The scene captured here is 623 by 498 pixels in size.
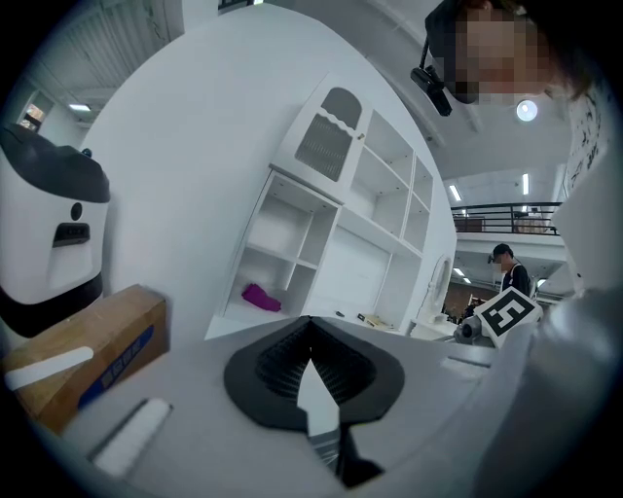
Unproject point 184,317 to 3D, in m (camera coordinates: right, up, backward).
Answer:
(-0.604, -0.341, -0.531)

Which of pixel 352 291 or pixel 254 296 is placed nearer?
pixel 254 296

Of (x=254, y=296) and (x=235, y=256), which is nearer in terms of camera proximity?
(x=235, y=256)

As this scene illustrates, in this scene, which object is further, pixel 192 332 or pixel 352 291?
pixel 352 291

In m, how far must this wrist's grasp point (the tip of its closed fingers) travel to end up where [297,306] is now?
0.482

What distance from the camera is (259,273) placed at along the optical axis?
66.8cm

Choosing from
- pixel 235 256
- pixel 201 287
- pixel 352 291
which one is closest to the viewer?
pixel 235 256

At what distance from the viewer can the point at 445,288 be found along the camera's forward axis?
5.397ft

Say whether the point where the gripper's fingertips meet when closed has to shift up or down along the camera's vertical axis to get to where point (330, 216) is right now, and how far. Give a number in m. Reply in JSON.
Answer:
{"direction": "up", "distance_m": 0.171}

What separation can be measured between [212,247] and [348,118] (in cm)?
83.5

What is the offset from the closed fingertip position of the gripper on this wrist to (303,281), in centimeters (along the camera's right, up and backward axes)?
(-4.0, -8.8, -46.9)

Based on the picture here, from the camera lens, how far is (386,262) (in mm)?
1017

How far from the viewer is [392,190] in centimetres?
80.0

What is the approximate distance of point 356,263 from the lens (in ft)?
2.957

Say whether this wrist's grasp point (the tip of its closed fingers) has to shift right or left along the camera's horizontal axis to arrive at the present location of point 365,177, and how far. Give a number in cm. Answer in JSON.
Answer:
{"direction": "right", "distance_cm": 31.4}

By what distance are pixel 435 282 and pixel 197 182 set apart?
7.377ft

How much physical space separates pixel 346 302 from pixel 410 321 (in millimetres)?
1007

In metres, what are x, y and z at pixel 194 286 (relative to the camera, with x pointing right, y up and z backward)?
(-0.529, -0.182, -0.551)

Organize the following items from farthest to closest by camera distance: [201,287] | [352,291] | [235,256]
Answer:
[352,291] > [201,287] > [235,256]

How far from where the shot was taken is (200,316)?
561mm

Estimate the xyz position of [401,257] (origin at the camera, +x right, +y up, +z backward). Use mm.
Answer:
(642, -78, -947)

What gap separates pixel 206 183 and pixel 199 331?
2.309ft

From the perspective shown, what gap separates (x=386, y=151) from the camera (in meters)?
0.853

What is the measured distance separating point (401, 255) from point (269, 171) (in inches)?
38.00

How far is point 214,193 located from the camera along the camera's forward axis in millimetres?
563

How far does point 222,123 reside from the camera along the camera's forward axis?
533mm

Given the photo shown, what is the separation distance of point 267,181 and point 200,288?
0.556 metres
